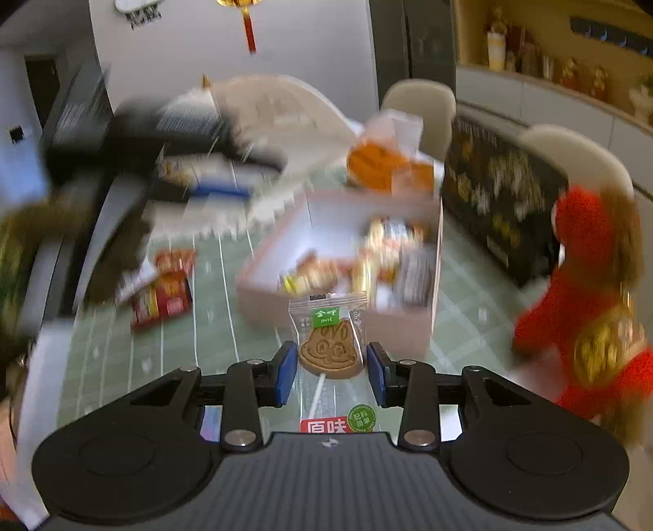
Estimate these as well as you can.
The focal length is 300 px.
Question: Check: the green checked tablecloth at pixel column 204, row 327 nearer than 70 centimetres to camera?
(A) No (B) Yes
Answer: B

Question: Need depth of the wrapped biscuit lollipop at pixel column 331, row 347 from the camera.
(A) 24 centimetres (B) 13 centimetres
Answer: B

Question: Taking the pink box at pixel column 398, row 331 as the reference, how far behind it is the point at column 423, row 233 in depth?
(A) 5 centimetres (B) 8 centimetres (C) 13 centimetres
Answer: C

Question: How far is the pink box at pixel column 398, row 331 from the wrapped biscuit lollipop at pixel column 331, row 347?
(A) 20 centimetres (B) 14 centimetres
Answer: B

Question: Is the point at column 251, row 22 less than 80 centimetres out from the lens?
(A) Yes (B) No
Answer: B

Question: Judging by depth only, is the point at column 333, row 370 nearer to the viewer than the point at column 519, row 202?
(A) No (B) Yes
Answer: B

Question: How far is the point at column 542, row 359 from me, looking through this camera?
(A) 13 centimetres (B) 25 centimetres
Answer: B

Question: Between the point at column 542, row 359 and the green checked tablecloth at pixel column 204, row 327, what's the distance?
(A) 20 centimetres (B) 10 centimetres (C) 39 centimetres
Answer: C

